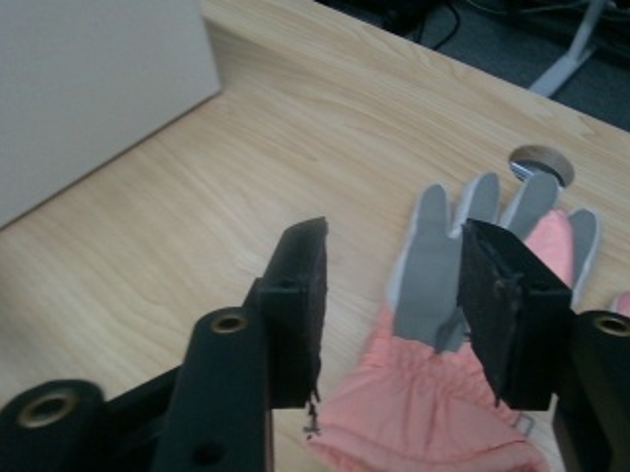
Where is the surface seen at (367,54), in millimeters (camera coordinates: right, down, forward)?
(52, -180, 418)

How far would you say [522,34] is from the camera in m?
1.535

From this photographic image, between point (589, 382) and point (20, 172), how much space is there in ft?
1.104

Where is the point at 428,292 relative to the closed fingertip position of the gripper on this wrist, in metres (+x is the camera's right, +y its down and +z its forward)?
(0.042, 0.024, 0.114)

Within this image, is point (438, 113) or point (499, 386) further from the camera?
point (438, 113)

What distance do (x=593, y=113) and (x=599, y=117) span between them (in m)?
0.022

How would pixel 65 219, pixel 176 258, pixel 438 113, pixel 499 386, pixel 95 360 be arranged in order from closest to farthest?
pixel 499 386 < pixel 95 360 < pixel 176 258 < pixel 65 219 < pixel 438 113

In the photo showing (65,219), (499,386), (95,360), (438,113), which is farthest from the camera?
(438,113)

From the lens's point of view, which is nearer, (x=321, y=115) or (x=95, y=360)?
(x=95, y=360)

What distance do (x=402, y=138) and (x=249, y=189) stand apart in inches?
5.12

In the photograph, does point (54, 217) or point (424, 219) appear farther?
point (54, 217)

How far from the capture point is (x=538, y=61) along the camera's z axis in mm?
1428

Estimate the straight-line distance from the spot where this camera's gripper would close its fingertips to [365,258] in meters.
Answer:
0.168

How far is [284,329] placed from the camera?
7.3cm

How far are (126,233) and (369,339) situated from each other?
182 mm

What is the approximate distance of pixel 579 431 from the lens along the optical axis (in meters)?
0.062

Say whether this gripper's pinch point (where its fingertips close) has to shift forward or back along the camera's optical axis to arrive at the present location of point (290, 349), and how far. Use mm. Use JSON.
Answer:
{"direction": "back", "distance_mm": 37}

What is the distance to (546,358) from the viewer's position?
71mm

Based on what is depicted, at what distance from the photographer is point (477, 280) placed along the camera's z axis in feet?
0.292

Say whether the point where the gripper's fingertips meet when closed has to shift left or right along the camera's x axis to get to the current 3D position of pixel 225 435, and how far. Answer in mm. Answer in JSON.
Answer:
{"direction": "left", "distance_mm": 28}

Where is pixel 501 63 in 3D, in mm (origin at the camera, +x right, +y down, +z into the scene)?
(647, -599, 1430)

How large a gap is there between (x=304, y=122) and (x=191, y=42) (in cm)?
10.4

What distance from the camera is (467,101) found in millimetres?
369

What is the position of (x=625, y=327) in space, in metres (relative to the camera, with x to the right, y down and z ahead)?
(0.049, 0.014, 0.063)

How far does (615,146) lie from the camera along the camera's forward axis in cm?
32.7

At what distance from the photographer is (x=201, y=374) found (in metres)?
0.058
